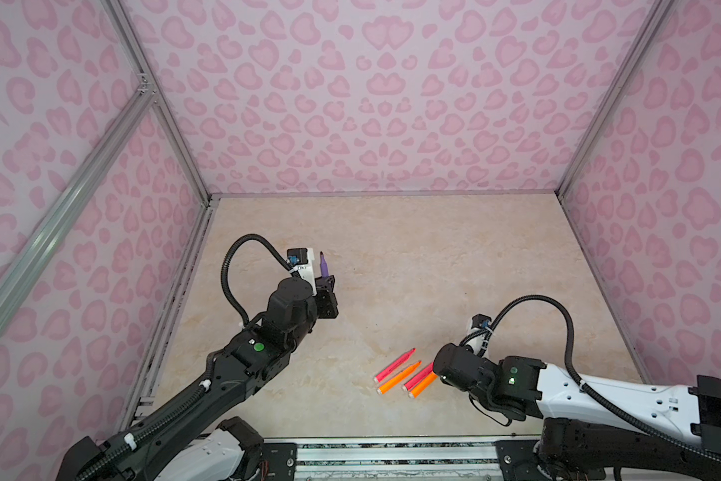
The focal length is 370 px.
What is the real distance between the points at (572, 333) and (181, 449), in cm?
60.0
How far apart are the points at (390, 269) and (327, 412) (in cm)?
39.6
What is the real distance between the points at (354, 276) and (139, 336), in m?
0.561
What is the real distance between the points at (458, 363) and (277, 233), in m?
0.708
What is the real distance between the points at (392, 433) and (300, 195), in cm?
75.3
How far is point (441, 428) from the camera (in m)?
0.795
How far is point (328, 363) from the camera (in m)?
0.887
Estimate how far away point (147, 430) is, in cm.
44.4
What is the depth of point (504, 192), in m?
1.262
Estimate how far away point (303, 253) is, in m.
0.698
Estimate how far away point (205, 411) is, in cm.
48.7
